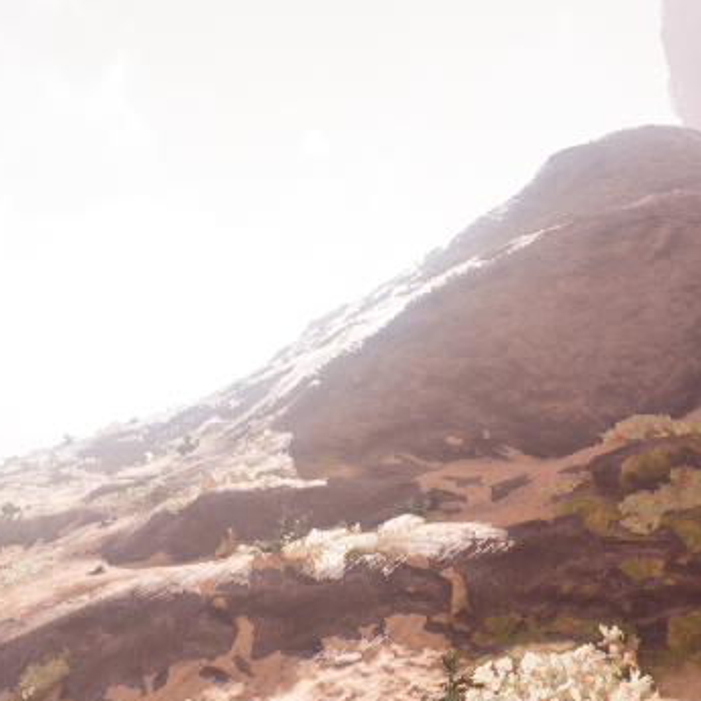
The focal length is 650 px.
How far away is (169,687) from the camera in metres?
9.32

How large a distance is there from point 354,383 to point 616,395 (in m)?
7.19

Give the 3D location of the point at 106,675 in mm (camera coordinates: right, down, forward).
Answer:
(-3219, 4364, 10278)

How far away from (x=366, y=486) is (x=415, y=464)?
1160 millimetres

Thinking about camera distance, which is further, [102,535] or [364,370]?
[364,370]

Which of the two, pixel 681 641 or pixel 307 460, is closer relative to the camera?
pixel 681 641

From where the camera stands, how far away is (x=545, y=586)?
8214 mm

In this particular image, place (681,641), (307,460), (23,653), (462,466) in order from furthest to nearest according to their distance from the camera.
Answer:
(307,460), (462,466), (23,653), (681,641)

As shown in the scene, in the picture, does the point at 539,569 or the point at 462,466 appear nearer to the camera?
the point at 539,569

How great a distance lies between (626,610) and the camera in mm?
7354

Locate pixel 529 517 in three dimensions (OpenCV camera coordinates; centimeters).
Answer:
(264, 236, 953)

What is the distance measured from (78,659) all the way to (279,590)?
3241mm

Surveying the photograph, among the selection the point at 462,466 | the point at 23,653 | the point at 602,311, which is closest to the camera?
the point at 23,653

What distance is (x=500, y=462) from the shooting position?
13.6 meters

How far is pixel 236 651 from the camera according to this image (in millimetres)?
9473

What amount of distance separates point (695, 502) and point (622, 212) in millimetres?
13642

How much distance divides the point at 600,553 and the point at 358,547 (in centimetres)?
371

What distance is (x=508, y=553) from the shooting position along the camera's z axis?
8922mm

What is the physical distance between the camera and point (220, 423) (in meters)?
30.8

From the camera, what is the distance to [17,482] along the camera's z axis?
31.6m

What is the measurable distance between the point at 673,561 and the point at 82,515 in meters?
17.0

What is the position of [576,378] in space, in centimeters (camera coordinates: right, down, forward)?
(581, 70, 1616)

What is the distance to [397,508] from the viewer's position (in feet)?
42.0
